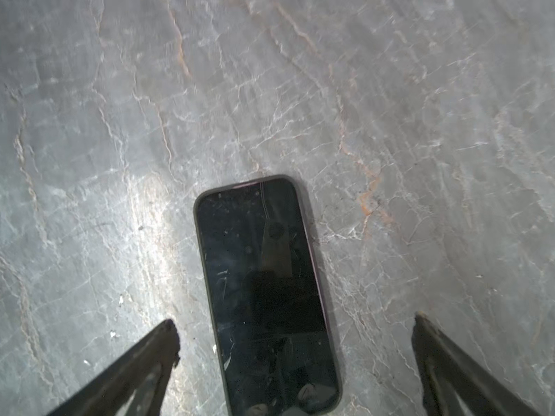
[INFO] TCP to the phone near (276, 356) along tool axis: 0.03 m.
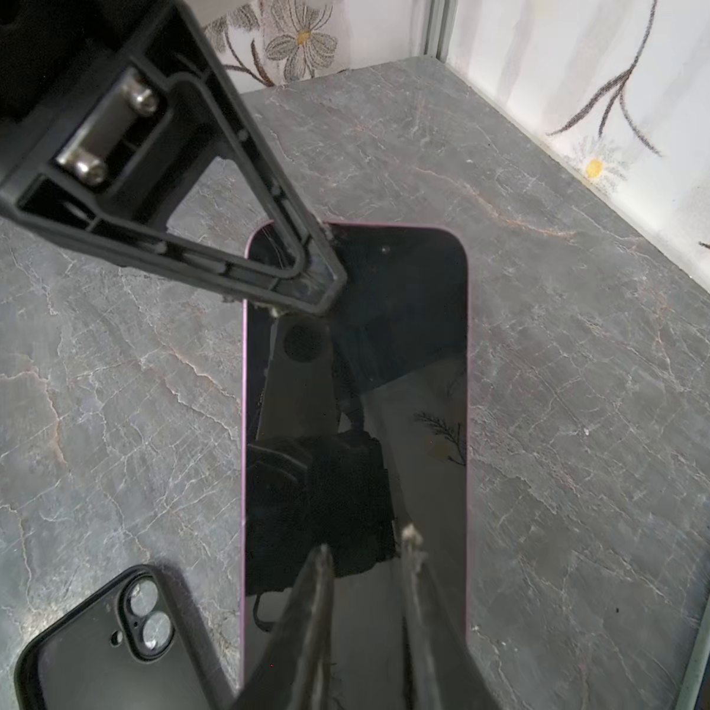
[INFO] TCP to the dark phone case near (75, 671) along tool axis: 0.05 m.
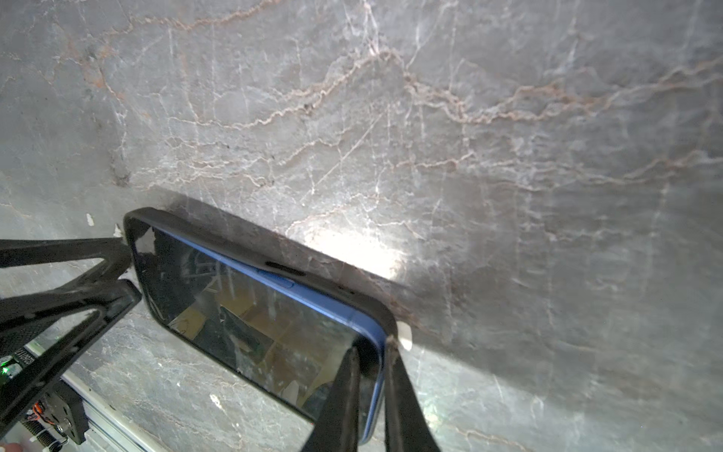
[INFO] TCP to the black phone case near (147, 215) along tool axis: 0.05 m.
